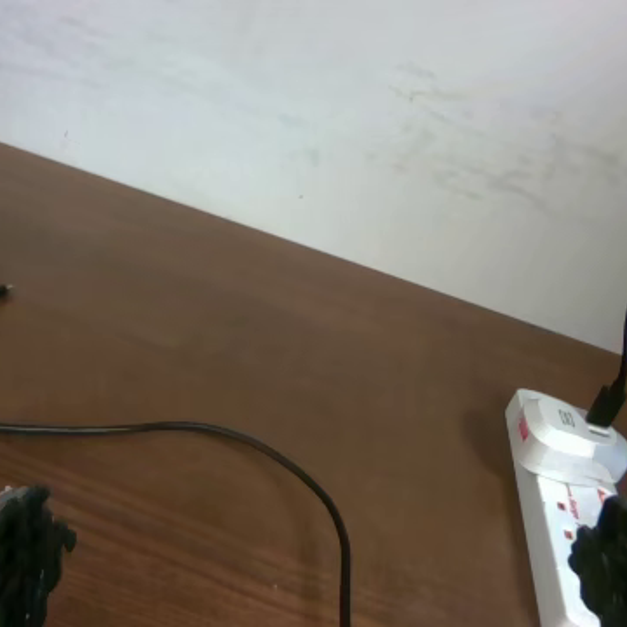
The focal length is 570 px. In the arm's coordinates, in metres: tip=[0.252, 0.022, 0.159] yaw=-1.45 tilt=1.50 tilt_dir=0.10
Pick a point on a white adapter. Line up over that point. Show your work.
White adapter: at (570, 453)
Where the gripper would land: below the image
Offset right in the image ~ 0.190 m
Offset up in the image ~ 0.200 m
Image right, in the arm's axes = (cos(yaw), sin(yaw)) = (cos(-1.45), sin(-1.45)) = (0.121, -0.993)
Image up, in the arm's axes = (-sin(yaw), cos(yaw)) = (0.993, 0.121)
Move = offset right * image right + offset up * image up = 0.190 * (0.121, -0.993) + 0.200 * (0.993, 0.121) = (0.222, -0.164) m
Target = tip + move = (0.252, 0.022) + (0.222, -0.164) = (0.474, -0.142) m
Distance to move = sqrt(0.222**2 + (-0.164)**2) = 0.276 m
Lined up already (within 0.02 m)? 0.276 >= 0.02, so no
